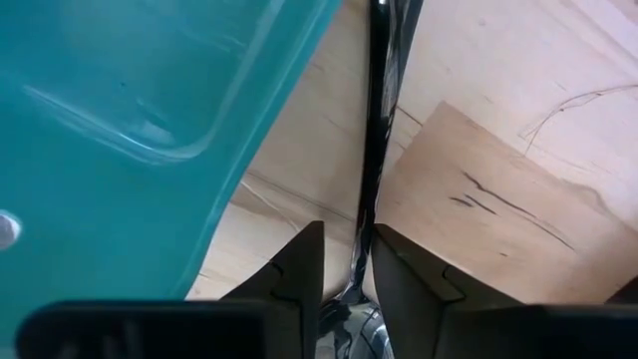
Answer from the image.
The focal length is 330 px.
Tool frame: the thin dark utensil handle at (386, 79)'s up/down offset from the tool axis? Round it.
You need 0.05 meters up.
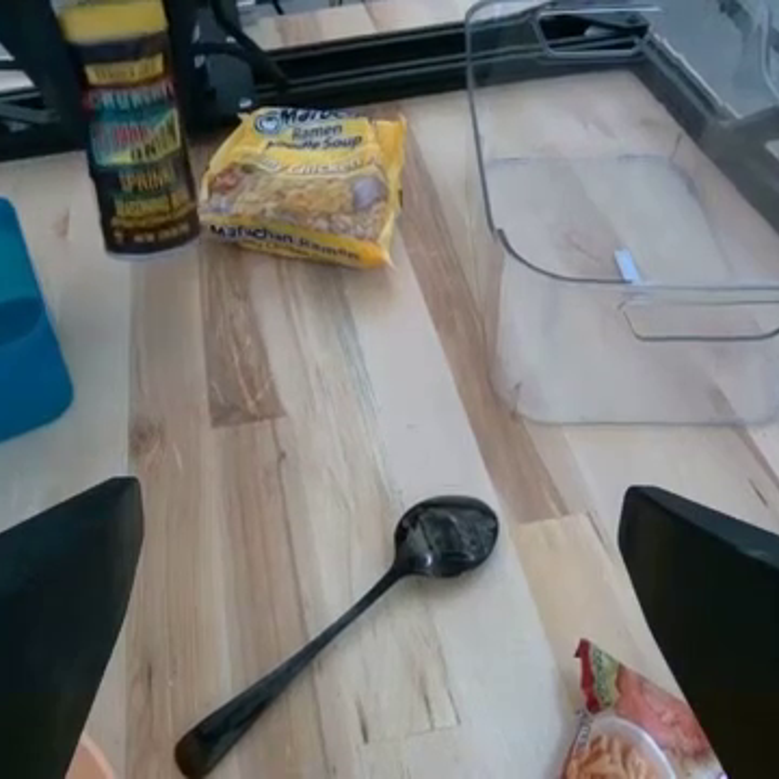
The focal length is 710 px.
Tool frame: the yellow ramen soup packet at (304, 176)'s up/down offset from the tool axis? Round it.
You need 0.03 meters up.
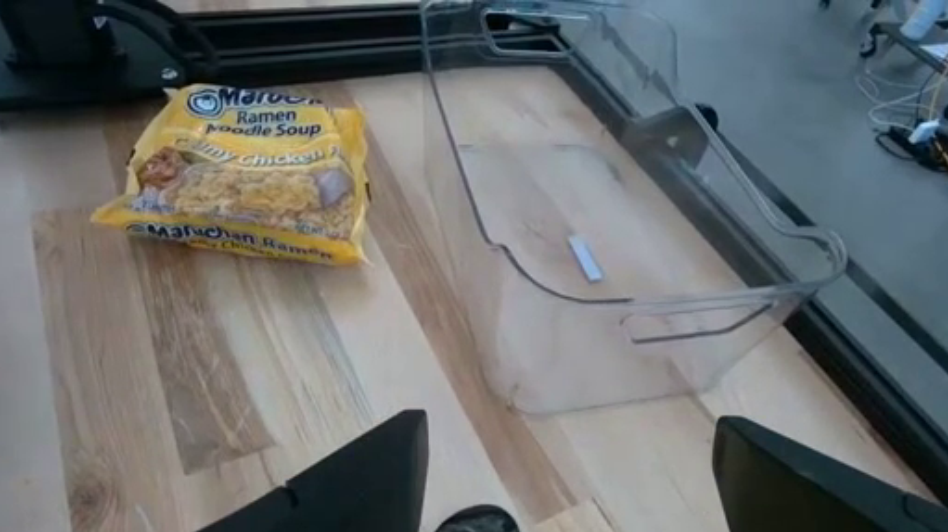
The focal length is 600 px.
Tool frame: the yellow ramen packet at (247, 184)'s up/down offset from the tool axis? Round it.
You need 0.02 meters up.
